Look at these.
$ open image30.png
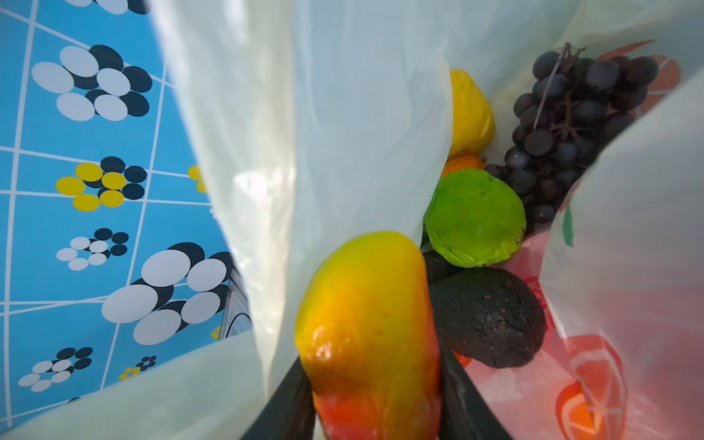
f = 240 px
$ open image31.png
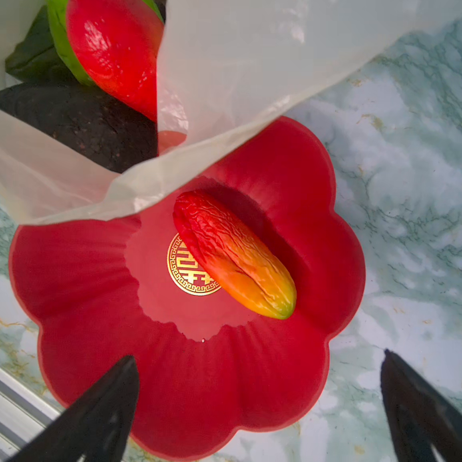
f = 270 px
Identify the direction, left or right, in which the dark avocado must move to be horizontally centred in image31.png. right
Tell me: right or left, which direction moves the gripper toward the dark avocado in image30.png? right
